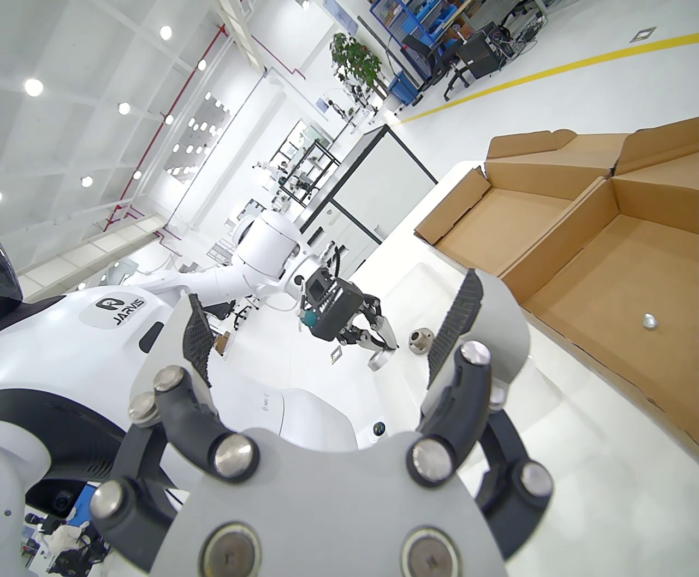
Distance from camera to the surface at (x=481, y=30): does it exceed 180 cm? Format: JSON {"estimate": true}
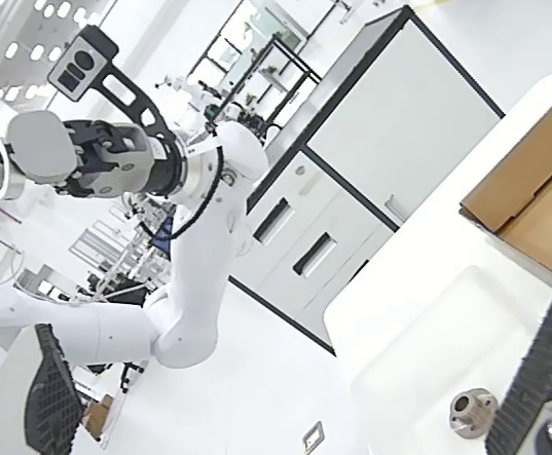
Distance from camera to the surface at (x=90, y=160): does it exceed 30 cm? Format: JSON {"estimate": true}
